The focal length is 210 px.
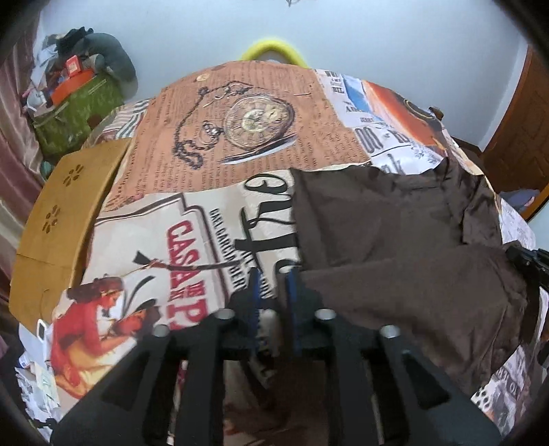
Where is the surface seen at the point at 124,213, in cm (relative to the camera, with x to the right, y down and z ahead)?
(-22.1, -1.1, 25.1)

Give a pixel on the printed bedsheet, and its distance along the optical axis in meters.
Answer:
(192, 226), 0.252 meters

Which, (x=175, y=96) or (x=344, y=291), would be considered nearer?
(x=344, y=291)

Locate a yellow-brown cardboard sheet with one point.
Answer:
(58, 220)

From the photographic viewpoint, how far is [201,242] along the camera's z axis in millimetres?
235

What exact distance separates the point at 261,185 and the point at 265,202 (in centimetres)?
3.3

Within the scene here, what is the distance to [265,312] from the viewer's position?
14.0 centimetres

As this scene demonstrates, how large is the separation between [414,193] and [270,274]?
0.187m

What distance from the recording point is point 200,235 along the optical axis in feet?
0.794

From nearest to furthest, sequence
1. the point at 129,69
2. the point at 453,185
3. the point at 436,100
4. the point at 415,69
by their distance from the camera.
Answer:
the point at 453,185 → the point at 129,69 → the point at 415,69 → the point at 436,100

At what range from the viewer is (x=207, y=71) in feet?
1.326

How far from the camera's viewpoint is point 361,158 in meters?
0.278

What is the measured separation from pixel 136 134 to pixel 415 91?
161.5 cm

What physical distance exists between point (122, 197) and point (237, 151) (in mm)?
202

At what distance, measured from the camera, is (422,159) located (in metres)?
0.239

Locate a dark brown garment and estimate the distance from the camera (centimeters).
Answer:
(395, 240), 16.2 centimeters

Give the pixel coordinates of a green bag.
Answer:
[76, 106]

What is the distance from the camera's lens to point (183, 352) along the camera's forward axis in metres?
0.062

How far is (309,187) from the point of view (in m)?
0.215

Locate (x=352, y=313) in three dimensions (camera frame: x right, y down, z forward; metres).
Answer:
(0.050, 0.061, 0.123)

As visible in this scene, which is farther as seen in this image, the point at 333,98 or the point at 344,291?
the point at 333,98
